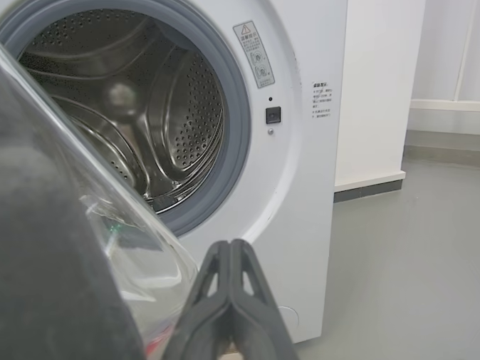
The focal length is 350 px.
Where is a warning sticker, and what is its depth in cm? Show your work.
Position in the image: (253, 55)
Edges: (242, 23), (268, 85)
Apparent size = √((268 − 242)² + (85 − 23)²) = 67 px
Actual size ≈ 8.2 cm
Distance from the camera = focal length × actual size / apparent size = 350 × 8.2 / 67 = 42.8 cm
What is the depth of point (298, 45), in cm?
43.9
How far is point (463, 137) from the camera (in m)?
1.675
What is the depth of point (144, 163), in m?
0.856
